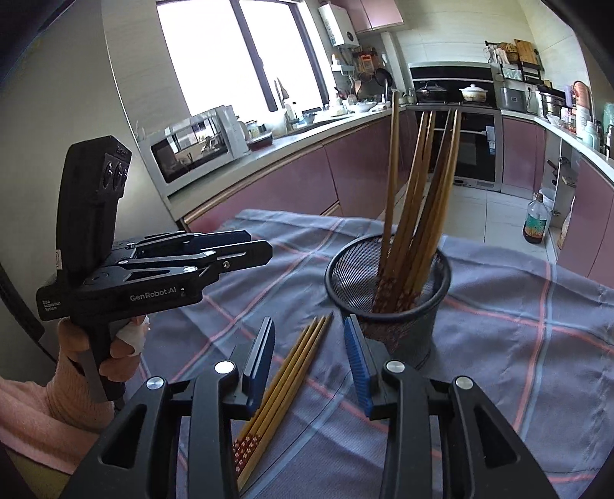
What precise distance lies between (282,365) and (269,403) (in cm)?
4.4

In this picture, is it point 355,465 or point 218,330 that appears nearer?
point 355,465

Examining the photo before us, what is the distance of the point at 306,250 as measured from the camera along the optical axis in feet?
1.22

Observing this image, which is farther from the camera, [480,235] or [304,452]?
[480,235]

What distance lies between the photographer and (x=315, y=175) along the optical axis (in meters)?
1.01

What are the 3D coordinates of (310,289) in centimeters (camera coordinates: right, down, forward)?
(0.3, 3.1, 30.3)

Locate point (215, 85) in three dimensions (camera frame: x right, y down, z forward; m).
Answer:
(-0.611, -1.178, 1.117)

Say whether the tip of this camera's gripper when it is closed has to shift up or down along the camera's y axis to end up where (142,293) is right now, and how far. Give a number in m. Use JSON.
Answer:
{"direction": "up", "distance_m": 0.023}

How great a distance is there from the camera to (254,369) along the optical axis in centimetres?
8.2

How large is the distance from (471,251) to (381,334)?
0.21 meters

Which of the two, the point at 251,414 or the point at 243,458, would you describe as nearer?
the point at 251,414

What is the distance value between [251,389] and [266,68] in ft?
6.85

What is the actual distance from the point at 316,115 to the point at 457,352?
193.6 cm

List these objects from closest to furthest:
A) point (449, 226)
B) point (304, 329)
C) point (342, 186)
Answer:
point (304, 329) < point (342, 186) < point (449, 226)

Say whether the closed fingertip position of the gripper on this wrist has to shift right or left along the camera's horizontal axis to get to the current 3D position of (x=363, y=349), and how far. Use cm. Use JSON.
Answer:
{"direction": "right", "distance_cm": 2.1}

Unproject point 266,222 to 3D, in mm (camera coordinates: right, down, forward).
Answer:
(-89, -91, 483)

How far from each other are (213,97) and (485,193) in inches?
92.00

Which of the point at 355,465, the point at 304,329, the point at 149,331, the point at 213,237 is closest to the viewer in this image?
the point at 355,465

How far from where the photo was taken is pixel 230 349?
259 mm

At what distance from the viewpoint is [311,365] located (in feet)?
0.72

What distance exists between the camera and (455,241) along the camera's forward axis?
10.98 inches

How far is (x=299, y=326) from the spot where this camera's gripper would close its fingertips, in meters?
0.14

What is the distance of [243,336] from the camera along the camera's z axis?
0.893ft

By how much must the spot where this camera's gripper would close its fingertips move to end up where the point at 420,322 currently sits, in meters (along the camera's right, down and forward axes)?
(0.070, 0.000, 0.007)

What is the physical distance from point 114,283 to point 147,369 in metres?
0.26

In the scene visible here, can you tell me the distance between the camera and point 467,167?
1703 millimetres

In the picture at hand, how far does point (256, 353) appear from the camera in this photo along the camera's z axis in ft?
0.30
